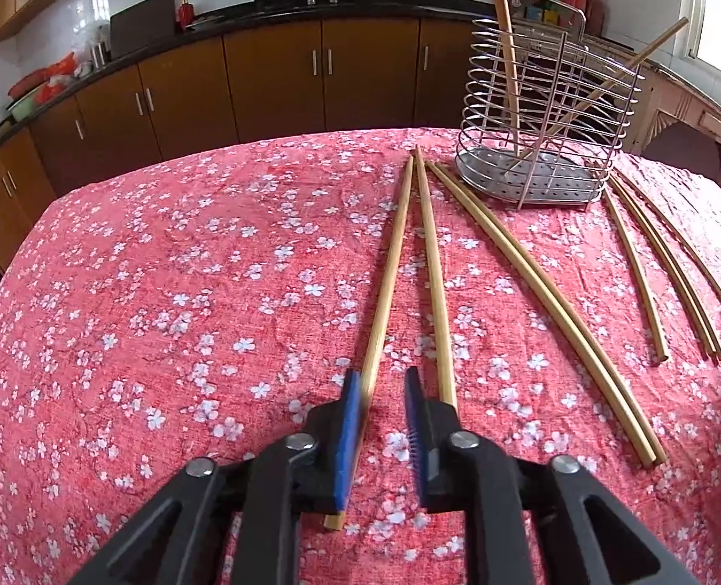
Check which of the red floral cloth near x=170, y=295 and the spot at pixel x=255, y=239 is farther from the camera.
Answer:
The spot at pixel x=255, y=239
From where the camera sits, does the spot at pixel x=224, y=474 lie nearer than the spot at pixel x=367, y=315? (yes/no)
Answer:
Yes
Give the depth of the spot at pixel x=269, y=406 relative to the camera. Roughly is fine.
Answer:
132 millimeters
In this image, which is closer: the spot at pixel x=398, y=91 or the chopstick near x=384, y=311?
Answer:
The chopstick near x=384, y=311
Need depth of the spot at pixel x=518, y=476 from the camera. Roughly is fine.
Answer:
67 millimeters
